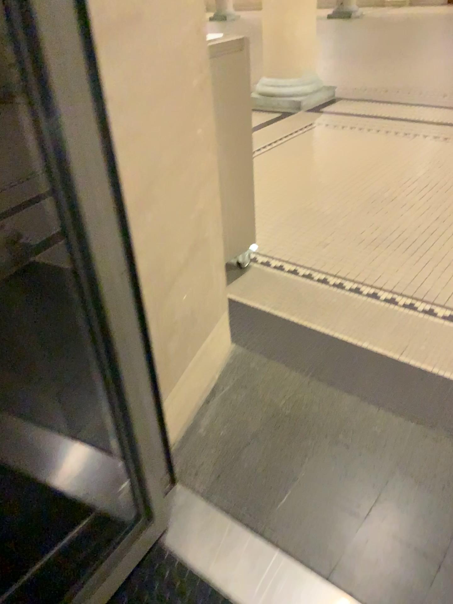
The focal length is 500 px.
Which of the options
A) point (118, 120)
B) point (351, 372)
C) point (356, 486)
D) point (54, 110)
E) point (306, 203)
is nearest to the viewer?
point (54, 110)

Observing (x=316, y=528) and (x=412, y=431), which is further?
(x=412, y=431)

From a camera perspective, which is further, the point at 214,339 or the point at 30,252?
the point at 214,339

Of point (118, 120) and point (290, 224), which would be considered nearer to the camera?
point (118, 120)

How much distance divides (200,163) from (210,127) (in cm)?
12

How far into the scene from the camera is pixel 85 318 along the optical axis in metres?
0.89

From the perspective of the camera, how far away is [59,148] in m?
0.77

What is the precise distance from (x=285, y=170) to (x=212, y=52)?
196cm

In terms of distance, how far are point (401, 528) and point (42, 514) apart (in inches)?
34.8

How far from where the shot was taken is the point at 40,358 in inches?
38.9

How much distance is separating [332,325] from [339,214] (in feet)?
3.61

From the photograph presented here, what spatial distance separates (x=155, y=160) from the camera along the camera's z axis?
121 cm

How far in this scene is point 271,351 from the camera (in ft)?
6.28

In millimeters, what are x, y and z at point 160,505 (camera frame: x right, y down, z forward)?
(-167, 538, 1290)

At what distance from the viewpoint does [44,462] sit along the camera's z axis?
1048mm

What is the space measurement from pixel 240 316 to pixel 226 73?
0.96 m

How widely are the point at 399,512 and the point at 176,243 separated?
0.93m

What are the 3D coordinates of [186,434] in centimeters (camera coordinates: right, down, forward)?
(-12, 44, 160)

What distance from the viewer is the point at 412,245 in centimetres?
252

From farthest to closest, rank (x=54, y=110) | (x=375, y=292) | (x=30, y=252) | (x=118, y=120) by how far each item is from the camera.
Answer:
(x=375, y=292) → (x=118, y=120) → (x=30, y=252) → (x=54, y=110)

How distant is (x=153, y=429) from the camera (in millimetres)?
1231

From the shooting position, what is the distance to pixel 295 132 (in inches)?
174

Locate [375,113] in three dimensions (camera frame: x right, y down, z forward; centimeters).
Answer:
(148, -180, 497)
